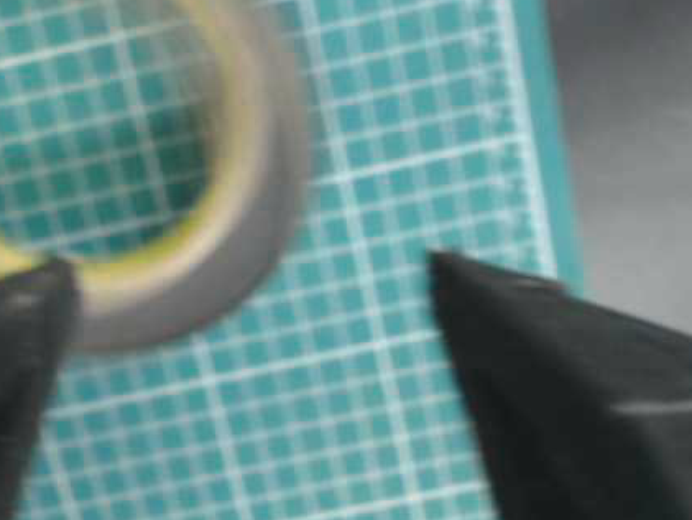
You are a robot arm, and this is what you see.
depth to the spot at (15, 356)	13.4 centimeters.
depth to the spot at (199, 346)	29.4 centimeters.
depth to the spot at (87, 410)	29.8 centimeters.
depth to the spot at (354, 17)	26.9 centimeters.
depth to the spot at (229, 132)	25.8 centimeters.
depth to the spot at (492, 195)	28.5 centimeters.
